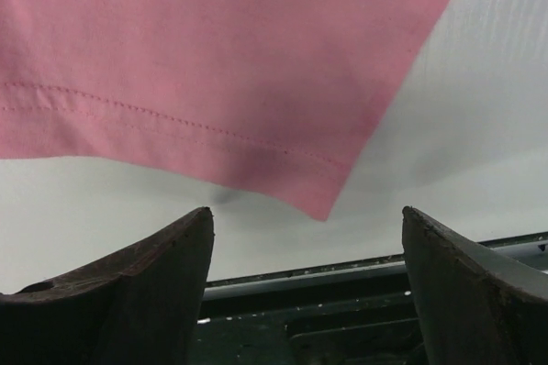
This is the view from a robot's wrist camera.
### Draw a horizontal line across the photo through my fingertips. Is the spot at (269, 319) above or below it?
below

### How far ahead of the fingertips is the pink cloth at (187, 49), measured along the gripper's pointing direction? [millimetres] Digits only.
18

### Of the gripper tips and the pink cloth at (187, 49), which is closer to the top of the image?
the pink cloth at (187, 49)

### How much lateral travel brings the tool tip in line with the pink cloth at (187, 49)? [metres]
0.035 to the left

